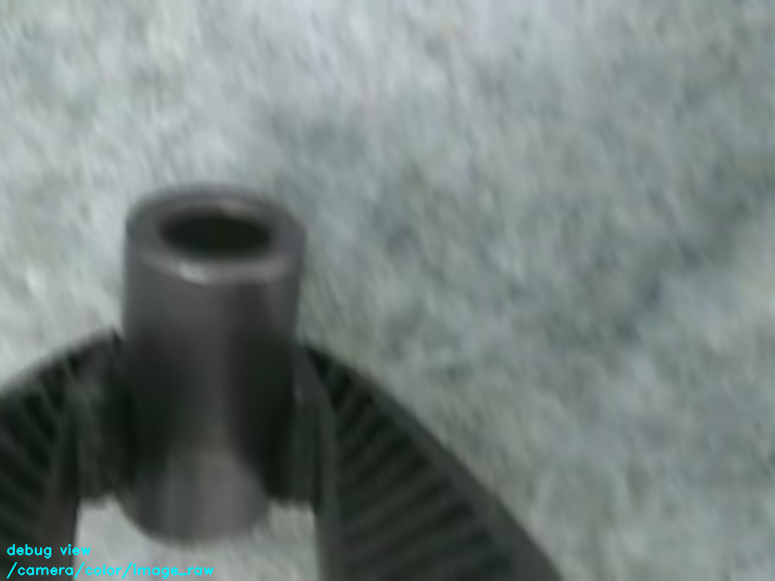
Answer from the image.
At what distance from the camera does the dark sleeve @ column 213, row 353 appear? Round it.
about 11cm

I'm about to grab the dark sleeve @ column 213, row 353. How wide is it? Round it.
about 2cm

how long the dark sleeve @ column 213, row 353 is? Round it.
about 4cm

